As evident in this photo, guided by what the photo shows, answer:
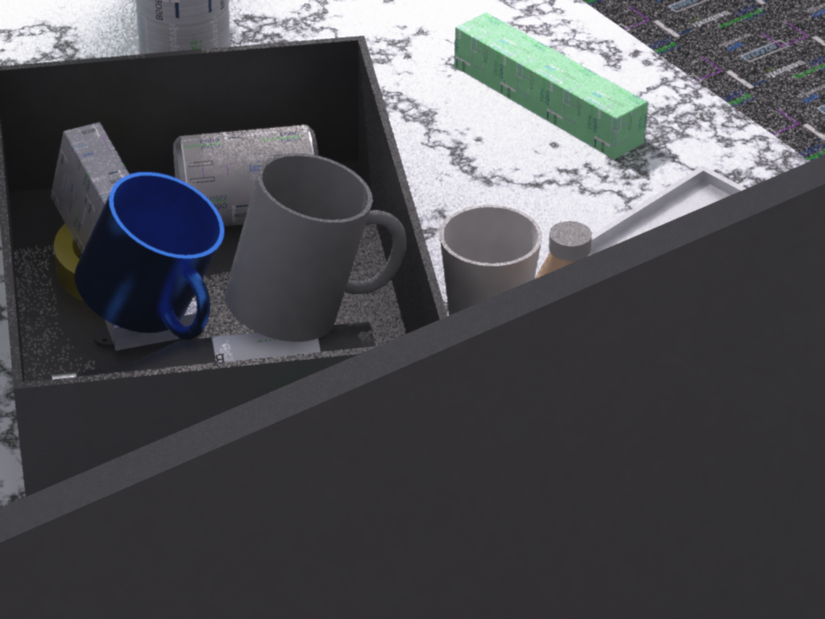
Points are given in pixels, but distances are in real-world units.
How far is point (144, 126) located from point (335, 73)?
0.160 m

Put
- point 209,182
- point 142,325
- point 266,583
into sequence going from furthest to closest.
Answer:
1. point 209,182
2. point 142,325
3. point 266,583

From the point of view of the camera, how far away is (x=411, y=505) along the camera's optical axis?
1.289 metres

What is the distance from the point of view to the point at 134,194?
1.890 metres

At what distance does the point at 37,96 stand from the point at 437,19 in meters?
0.430

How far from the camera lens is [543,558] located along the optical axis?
1.379 m

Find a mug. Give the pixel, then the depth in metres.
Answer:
[143,272], 1.837 metres

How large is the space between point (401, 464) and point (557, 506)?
0.422ft

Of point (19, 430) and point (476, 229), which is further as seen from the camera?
point (476, 229)

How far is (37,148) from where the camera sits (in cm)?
207.2

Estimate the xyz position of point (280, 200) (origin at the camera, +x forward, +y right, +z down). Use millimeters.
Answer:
(1855, -95, -79)

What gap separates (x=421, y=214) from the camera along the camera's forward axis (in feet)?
6.821

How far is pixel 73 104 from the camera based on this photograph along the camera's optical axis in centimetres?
205.3

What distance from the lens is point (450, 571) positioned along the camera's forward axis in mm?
1337

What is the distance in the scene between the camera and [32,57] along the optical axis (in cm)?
225.8

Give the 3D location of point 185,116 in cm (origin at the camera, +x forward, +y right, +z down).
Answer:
(207.8, -18.3, -15.6)

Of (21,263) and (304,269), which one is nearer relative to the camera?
(304,269)

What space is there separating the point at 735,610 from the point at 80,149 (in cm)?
68.7
